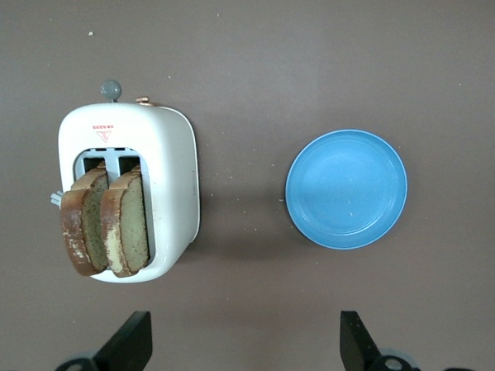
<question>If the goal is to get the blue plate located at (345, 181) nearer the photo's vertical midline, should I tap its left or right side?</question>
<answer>Right</answer>
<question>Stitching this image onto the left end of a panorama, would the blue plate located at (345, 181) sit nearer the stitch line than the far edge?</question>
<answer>Yes</answer>
